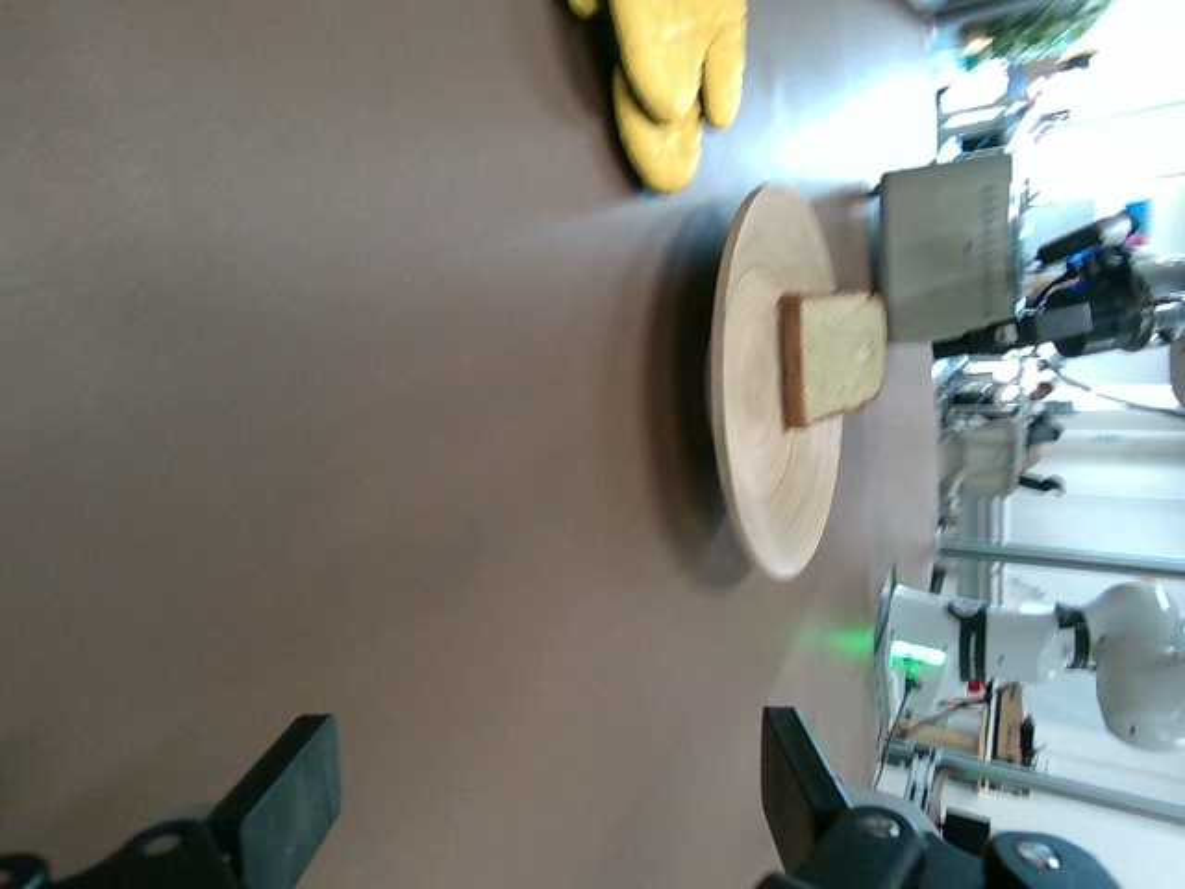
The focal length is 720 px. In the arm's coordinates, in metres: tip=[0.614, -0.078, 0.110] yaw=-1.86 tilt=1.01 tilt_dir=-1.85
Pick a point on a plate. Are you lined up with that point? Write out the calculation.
Plate: at (760, 445)
Spot straight below the gripper: (251, 639)
Gap right in the picture ~ 0.428 m
Gap up in the picture ~ 0.034 m
Picture right, in the arm's axes = (cos(yaw), sin(yaw)) = (cos(-1.86), sin(-1.86)) = (-0.285, -0.958)
Picture up, in the arm's axes = (-sin(yaw), cos(yaw)) = (0.958, -0.285)
Move = gap right * picture right + gap up * picture up = 0.428 * (-0.285, -0.958) + 0.034 * (0.958, -0.285) = (-0.089, -0.420) m
New position = tip + move = (0.614, -0.078) + (-0.089, -0.420) = (0.525, -0.498) m
Length of the move = sqrt((-0.089)**2 + (-0.420)**2) = 0.429 m
Lined up (within 0.02 m)? 0.429 >= 0.02, so no
